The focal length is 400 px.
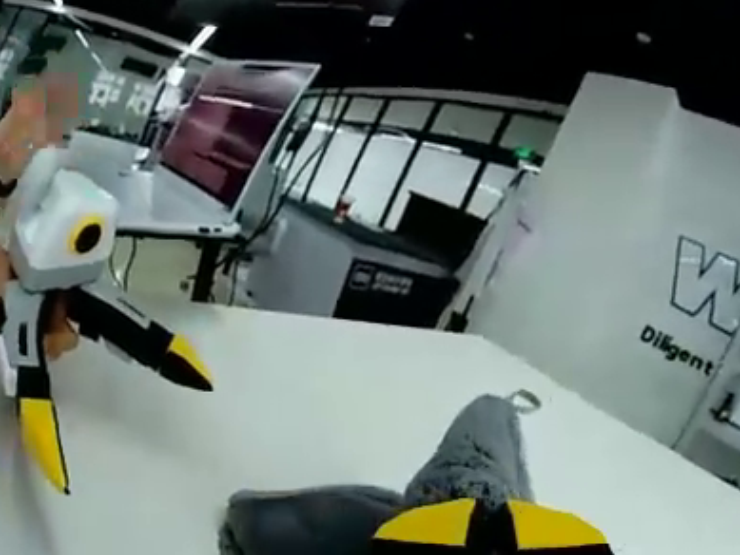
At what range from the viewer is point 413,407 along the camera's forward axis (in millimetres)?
528

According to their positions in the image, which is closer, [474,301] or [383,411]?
[383,411]

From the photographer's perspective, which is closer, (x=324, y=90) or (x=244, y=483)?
(x=244, y=483)

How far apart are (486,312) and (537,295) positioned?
1.282 ft

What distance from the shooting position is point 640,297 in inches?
82.23

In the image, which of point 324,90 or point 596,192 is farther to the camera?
point 324,90

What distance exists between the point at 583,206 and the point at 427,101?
2.80m

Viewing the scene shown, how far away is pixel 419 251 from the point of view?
9.066 ft

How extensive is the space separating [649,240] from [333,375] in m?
2.39

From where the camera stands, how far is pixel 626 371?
81.68 inches

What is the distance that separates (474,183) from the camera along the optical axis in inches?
149.37

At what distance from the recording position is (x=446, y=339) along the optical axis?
92.8 centimetres

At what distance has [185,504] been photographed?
0.24m

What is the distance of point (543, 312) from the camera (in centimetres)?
247.7

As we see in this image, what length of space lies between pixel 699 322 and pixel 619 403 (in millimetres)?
739

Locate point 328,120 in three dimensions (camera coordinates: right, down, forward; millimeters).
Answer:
(-747, -2387, 5868)

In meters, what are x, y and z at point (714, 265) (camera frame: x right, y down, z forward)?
(2.040, -0.133, 1.778)

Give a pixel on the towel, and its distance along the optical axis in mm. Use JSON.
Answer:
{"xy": [297, 531], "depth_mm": 233}

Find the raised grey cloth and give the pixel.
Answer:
(484, 441)
